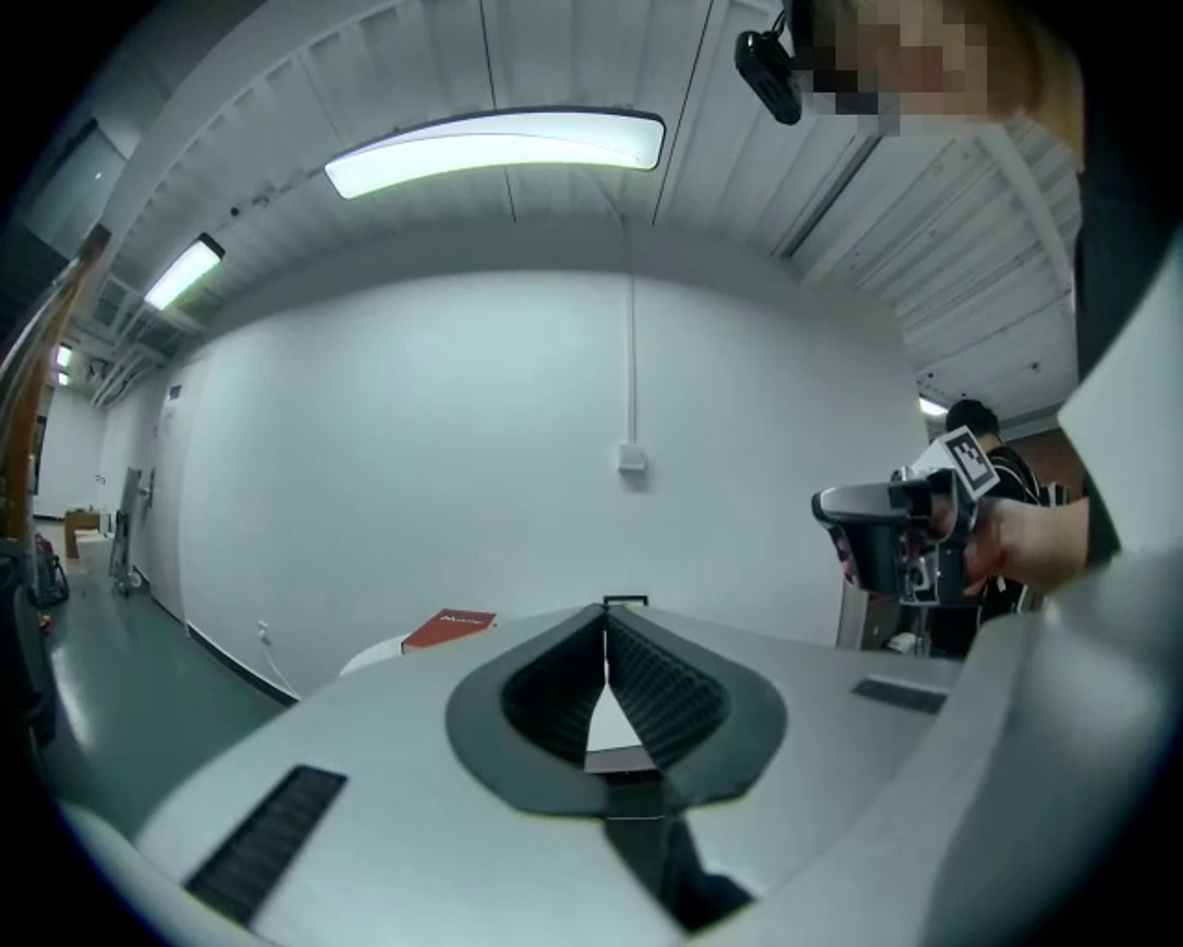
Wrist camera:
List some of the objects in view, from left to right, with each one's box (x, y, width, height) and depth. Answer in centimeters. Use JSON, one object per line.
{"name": "red box", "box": [401, 609, 94, 46], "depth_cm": 65.6}
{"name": "white wall socket", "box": [617, 444, 30, 30], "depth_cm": 93.7}

